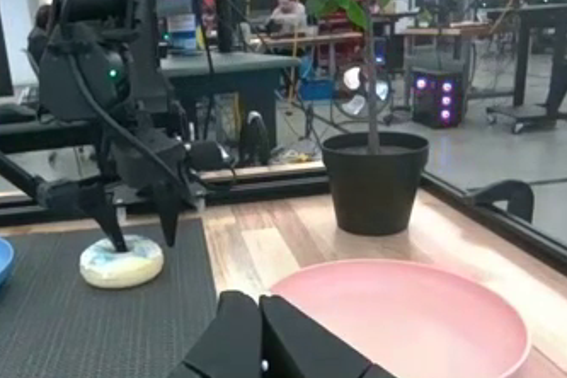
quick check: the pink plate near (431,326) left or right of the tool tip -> Right
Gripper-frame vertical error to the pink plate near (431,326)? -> Down 170 mm
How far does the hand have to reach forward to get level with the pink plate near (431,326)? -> 277 mm
